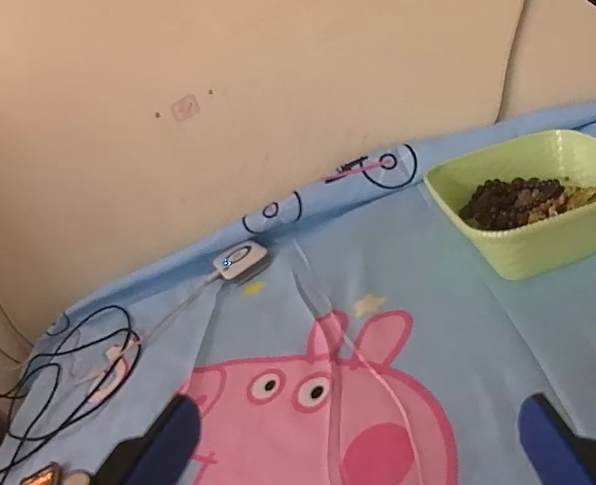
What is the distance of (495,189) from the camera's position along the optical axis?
335 mm

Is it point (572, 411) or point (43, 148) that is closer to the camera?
point (572, 411)

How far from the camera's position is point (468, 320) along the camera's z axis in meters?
0.243

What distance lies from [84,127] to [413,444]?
54.3cm

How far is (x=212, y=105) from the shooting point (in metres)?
0.472

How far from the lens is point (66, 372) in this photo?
0.471m

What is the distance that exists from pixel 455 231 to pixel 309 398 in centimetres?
20.4

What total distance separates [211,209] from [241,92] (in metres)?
0.163

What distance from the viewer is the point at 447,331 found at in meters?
0.243

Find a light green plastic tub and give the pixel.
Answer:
[556,246]

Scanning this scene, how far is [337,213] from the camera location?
476 millimetres

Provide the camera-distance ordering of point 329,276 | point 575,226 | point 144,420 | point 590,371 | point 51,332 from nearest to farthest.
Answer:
1. point 590,371
2. point 575,226
3. point 144,420
4. point 329,276
5. point 51,332

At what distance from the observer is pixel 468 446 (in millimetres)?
167

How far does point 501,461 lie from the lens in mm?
150

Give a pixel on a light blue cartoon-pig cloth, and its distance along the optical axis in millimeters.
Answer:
[575,351], 178 millimeters

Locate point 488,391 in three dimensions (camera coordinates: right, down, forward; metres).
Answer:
(0.106, 0.082, 0.189)

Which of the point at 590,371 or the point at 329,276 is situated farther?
the point at 329,276

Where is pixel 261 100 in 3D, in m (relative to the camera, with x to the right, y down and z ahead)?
(-0.049, -0.177, 0.468)

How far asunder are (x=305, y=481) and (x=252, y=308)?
20.8 centimetres
